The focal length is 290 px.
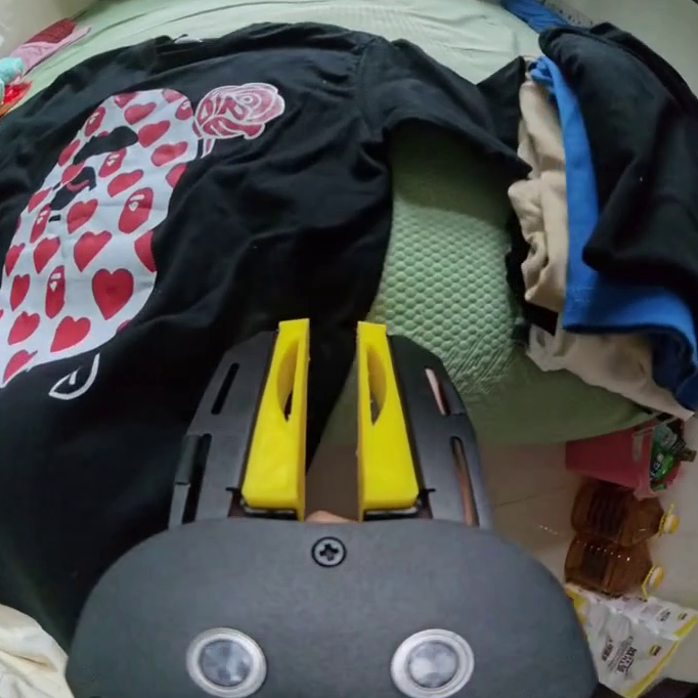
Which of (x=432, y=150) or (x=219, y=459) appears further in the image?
(x=432, y=150)

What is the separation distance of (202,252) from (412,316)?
138 millimetres

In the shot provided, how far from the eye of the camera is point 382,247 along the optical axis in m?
0.165

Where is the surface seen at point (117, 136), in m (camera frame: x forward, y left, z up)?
(0.180, 0.233, 0.213)

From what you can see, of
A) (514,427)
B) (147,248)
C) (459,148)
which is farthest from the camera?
(514,427)

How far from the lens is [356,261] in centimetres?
16.4

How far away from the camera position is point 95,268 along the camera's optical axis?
0.494ft

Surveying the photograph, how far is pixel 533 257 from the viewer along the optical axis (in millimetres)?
130

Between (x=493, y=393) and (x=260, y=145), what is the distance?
0.255 meters

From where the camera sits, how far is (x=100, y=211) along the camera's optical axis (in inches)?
6.30

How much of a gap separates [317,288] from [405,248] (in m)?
0.062

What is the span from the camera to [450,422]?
0.078 m

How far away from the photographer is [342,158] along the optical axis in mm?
178

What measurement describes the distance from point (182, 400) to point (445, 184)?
0.227 metres

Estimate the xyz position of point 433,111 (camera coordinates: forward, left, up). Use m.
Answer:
(0.155, -0.062, 0.164)

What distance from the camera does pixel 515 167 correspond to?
0.163 meters

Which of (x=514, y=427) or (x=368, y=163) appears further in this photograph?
(x=514, y=427)

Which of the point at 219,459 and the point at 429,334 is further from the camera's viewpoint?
the point at 429,334

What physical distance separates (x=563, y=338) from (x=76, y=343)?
0.313m

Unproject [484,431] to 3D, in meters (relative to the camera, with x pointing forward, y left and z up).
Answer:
(0.204, -0.105, -0.064)

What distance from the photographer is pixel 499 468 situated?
2.145 feet

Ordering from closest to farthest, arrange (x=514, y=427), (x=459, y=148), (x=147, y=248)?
(x=147, y=248) → (x=459, y=148) → (x=514, y=427)

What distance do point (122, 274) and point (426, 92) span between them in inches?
11.95
